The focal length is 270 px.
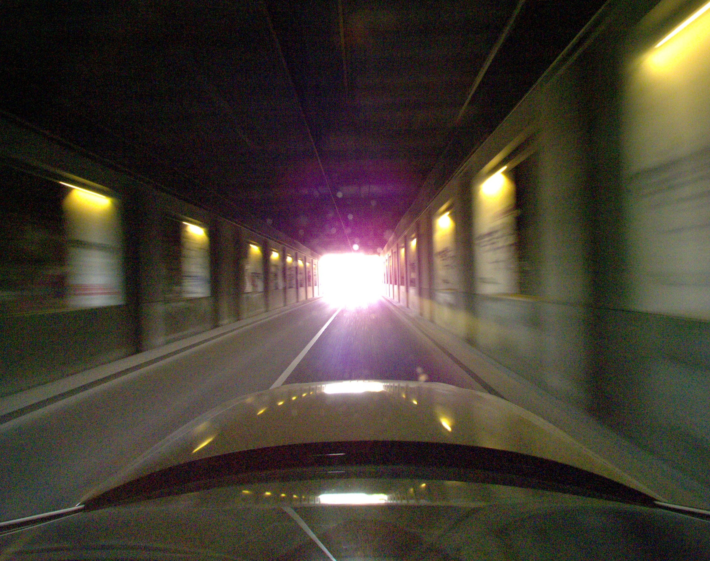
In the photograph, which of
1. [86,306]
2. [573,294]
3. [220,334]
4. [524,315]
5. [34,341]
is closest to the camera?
[573,294]

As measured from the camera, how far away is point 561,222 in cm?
317

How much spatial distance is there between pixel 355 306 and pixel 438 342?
1000 cm

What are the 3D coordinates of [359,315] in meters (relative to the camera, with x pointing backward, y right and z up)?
(-11.73, -0.02, -1.60)

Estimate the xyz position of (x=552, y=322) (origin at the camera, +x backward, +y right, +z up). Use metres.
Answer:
(-3.17, 2.29, -0.51)

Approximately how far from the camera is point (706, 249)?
209 cm

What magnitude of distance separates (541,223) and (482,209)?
2.01 m

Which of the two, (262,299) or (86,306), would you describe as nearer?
(86,306)

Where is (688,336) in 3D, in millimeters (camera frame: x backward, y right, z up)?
(-1829, 2260, -389)

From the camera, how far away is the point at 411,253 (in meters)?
13.1

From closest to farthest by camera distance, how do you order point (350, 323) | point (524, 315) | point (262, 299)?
point (524, 315) → point (350, 323) → point (262, 299)

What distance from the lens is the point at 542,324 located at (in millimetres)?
3333

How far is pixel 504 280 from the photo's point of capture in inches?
205

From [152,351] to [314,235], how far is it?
1405 cm

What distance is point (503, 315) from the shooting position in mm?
4269

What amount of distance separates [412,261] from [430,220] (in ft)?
15.2

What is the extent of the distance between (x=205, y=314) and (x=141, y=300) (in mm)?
2303

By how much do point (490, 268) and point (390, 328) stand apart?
3954mm

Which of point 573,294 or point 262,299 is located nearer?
point 573,294

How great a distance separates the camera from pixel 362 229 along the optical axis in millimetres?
17311

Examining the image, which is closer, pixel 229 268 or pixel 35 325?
pixel 35 325

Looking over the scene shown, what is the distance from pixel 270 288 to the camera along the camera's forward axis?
1425 centimetres

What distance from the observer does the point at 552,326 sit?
317 cm
